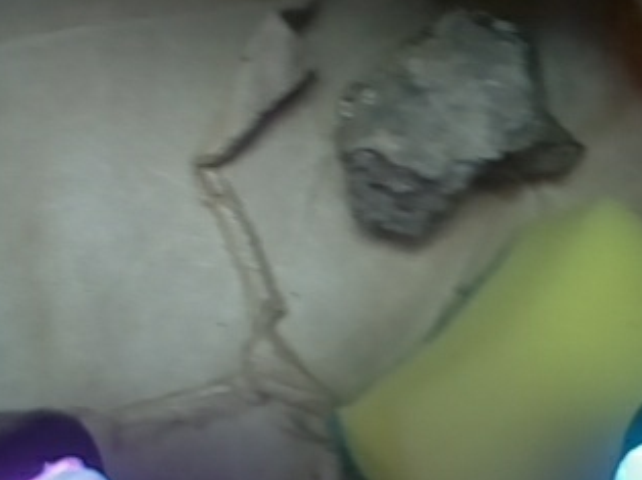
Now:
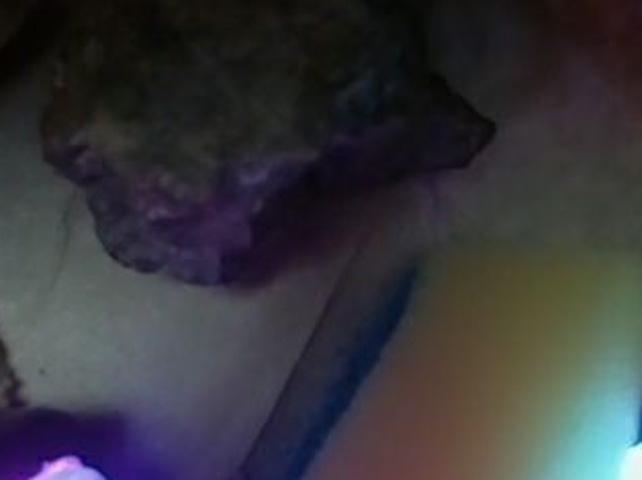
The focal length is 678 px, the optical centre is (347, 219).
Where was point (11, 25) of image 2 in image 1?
[294, 78]
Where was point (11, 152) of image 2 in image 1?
[279, 156]
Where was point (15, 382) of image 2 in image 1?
[278, 299]
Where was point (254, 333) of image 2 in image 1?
[426, 278]
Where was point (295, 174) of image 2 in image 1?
[483, 168]
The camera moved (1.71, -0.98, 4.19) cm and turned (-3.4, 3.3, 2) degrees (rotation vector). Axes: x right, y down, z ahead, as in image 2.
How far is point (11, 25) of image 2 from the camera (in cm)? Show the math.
In image 1: (294, 78)
Lens distortion: too large to triangulate
Estimated depth: about 6.4 cm
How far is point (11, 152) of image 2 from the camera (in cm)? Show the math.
In image 1: (279, 156)
Lens distortion: too large to triangulate
Estimated depth: about 7.0 cm
